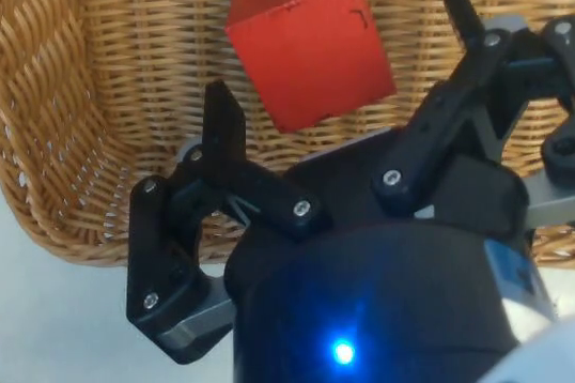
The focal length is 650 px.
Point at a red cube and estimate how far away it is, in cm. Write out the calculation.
Position in the image: (311, 50)
Opposite edges: (243, 63), (371, 14)
Size in the image = √((371 − 243)² + (63 − 14)²) = 137 px
True size ≈ 5.0 cm
Depth = focal length × true size ÷ size in the image = 650 × 5.0 ÷ 137 = 23.7 cm
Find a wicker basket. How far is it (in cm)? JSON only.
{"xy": [14, 83], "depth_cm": 26.0}
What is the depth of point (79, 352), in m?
0.429
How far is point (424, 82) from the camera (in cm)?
29.9
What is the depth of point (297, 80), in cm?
24.7
